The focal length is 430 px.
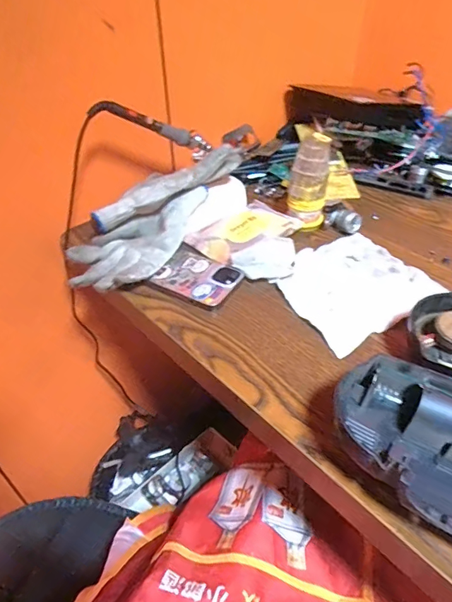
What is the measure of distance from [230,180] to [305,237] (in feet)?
0.410

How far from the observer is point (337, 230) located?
22.96 inches

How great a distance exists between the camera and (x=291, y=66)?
0.733m

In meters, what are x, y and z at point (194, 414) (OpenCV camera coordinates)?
(-0.063, 0.230, 0.860)

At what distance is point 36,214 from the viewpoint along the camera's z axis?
0.477m

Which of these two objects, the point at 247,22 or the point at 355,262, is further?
the point at 247,22

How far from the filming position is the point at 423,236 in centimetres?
56.2

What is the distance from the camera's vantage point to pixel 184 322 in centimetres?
45.4

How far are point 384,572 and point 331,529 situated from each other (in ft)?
0.209

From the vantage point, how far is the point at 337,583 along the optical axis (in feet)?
1.439

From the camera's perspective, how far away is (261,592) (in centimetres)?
41.9

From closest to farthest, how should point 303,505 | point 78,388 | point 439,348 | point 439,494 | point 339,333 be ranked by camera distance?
1. point 439,494
2. point 439,348
3. point 339,333
4. point 303,505
5. point 78,388

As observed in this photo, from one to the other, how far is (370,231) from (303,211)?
9.6 cm

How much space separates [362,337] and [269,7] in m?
0.537

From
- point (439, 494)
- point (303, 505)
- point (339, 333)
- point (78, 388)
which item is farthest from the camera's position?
point (78, 388)

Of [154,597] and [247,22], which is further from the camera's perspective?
[247,22]

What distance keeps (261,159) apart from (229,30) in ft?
0.612

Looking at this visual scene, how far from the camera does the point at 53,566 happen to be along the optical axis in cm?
48.2

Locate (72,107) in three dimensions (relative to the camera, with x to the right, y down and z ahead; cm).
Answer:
(-16.1, -20.2, 44.5)

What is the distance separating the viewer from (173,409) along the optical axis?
843 mm

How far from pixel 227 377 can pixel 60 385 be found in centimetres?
29.1

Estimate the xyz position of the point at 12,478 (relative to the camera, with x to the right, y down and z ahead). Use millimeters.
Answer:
(-266, 221, 531)
